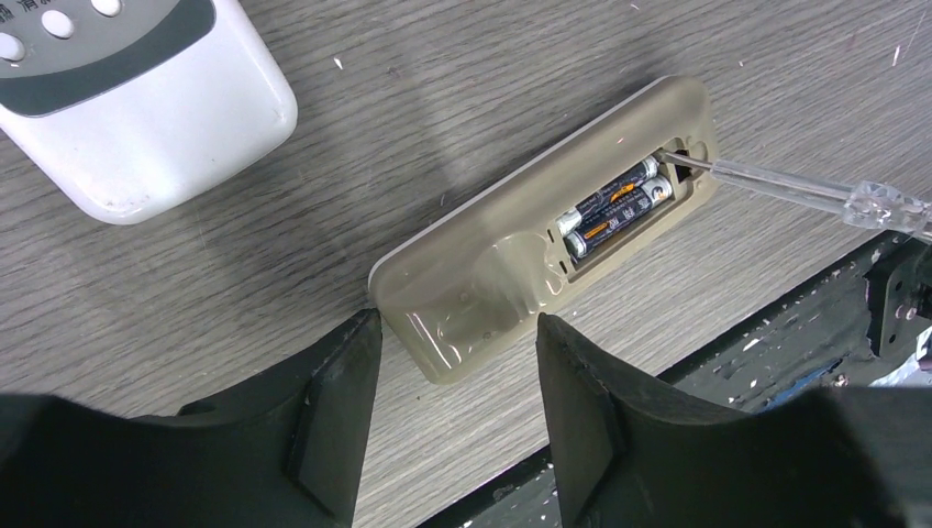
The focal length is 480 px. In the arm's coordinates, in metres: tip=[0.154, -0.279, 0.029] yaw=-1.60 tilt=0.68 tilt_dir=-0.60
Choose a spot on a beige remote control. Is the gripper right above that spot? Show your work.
Beige remote control: pixel (494, 275)
Where the gripper would land: (455, 323)
Offset right in the picture ≈ 0.010 m
Offset up in the picture ≈ 0.016 m
Picture right, in the arm's axes = (cos(yaw), sin(yaw)) = (cos(-1.60), sin(-1.60)) = (-0.029, -1.000)
Picture up, in the arm's axes = (-sin(yaw), cos(yaw)) = (1.000, -0.029)
Move = offset right × picture right + offset up × picture up = 0.010 × (-0.029, -1.000) + 0.016 × (1.000, -0.029) = (0.016, -0.010) m
Target = tip + move = (0.154, -0.279) + (0.016, -0.010) = (0.170, -0.289) m
Length of the move = √(0.016² + (-0.010)²) = 0.019 m
Lined up (within 0.02 m)? 0.019 < 0.02, so yes
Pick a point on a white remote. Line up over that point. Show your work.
White remote: pixel (143, 99)
Where the gripper would land: (455, 323)
Offset right in the picture ≈ -0.073 m
Offset up in the picture ≈ 0.066 m
Picture right, in the arm's axes = (cos(yaw), sin(yaw)) = (cos(-1.60), sin(-1.60)) = (-0.029, -1.000)
Picture up, in the arm's axes = (-sin(yaw), cos(yaw)) = (1.000, -0.029)
Move = offset right × picture right + offset up × picture up = -0.073 × (-0.029, -1.000) + 0.066 × (1.000, -0.029) = (0.068, 0.071) m
Target = tip + move = (0.154, -0.279) + (0.068, 0.071) = (0.222, -0.208) m
Length of the move = √(0.068² + 0.071²) = 0.098 m
Lined up to begin with (within 0.02 m)? 0.098 ≥ 0.02, so no
